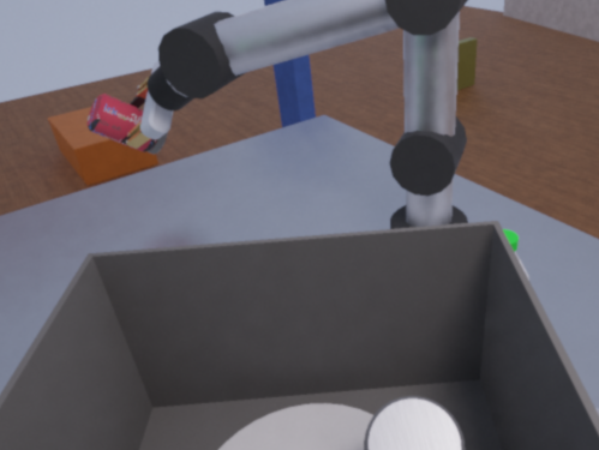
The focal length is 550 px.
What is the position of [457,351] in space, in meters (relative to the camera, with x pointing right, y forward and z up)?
(0.180, 0.607, -0.143)

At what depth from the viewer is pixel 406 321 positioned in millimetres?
586

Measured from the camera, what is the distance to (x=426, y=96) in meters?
0.75

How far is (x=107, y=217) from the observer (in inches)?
43.15

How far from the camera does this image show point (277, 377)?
0.64 m

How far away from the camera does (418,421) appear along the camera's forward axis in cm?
45.8

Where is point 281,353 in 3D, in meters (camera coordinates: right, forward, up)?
(-0.019, 0.615, -0.143)

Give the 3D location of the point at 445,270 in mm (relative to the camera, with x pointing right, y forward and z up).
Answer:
(150, 550, -47)

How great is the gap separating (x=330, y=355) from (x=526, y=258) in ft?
1.28

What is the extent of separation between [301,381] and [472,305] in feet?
0.71

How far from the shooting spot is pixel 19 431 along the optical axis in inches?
16.41

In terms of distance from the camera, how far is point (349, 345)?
60.6 cm

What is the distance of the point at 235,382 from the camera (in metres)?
0.64

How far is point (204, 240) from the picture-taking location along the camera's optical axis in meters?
0.98
